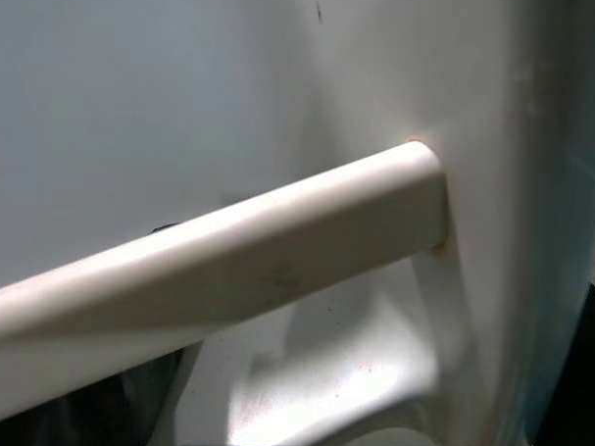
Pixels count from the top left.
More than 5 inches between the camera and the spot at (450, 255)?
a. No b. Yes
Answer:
a
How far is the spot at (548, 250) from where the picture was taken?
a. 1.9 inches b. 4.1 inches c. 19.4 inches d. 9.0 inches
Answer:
a
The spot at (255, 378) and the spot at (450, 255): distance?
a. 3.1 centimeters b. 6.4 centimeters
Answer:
b
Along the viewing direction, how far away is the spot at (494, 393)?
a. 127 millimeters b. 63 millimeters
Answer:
b
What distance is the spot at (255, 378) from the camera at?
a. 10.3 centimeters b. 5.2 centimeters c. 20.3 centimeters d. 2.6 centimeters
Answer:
a
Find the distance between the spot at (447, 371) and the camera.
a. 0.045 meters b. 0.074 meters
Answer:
b
